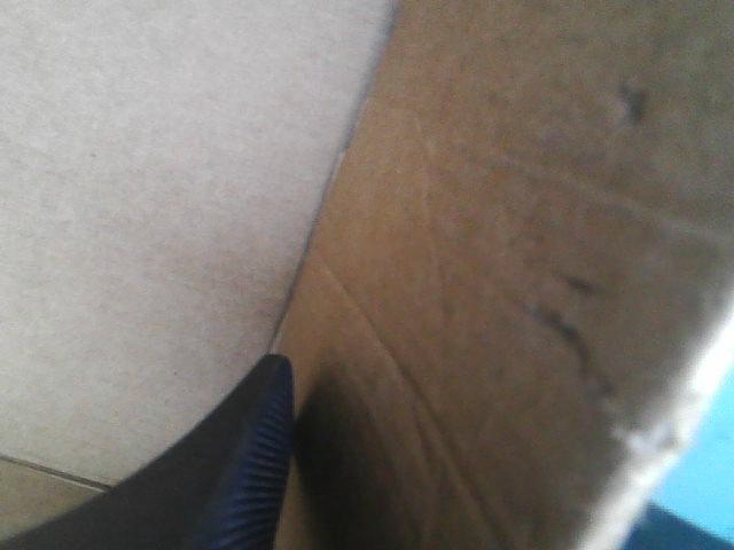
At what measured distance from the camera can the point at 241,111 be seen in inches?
5.71

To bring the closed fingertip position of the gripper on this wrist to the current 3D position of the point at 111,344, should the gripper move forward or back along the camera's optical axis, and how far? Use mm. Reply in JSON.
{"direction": "forward", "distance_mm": 42}

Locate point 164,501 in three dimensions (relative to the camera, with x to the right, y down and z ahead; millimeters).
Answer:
(-24, 30, 68)

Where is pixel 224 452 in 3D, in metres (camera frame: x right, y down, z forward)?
(-0.020, 0.029, 0.081)

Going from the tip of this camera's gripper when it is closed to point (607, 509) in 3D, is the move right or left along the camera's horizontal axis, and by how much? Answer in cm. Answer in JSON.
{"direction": "right", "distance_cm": 2.3}

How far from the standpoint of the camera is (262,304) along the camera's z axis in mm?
160

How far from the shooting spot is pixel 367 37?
0.468 feet

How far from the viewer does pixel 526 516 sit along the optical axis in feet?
0.204

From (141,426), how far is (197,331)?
37 millimetres

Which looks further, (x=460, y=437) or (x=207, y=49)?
(x=207, y=49)

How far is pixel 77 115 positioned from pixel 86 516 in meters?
0.114

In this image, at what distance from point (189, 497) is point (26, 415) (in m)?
0.129

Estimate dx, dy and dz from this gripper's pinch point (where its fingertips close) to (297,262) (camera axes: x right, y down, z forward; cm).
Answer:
(-2.0, -2.8, 3.6)

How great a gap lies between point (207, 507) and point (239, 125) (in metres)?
0.101

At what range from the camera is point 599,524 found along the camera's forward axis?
5.7 cm

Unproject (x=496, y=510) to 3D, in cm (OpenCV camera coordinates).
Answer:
(1.5, 3.0, 6.5)

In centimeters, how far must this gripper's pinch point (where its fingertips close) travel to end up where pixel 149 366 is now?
7.7

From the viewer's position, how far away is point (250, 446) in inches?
3.30

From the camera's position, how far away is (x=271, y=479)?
0.098 m

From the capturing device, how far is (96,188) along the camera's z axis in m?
0.152

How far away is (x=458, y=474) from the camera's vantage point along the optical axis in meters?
0.072

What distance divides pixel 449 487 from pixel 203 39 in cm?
11.9

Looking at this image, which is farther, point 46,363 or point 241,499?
point 46,363

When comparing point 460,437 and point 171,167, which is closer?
point 460,437
